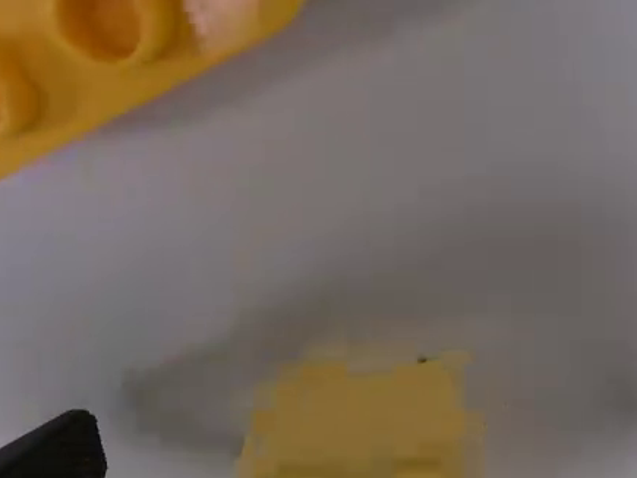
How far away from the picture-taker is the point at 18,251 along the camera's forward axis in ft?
0.29

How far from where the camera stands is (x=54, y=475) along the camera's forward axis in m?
0.09

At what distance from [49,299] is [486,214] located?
0.07 meters

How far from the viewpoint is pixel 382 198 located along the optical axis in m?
0.08

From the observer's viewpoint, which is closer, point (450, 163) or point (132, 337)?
point (450, 163)

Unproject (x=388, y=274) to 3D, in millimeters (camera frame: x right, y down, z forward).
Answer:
(11, 5, 86)

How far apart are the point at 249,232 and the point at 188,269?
1.2cm

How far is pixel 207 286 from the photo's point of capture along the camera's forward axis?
3.54 inches

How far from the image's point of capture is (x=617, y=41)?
0.07m

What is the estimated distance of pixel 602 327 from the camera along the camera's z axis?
87mm

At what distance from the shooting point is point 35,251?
89 millimetres

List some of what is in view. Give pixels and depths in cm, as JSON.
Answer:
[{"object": "small yellow block", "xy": [363, 450], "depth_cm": 7.8}]

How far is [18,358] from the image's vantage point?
10.1 centimetres

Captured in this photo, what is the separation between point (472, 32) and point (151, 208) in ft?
0.16

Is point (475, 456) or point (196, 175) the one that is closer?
point (196, 175)

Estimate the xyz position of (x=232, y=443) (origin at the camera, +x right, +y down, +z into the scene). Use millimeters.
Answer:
(-16, 37, 107)

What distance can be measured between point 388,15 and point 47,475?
0.08 meters
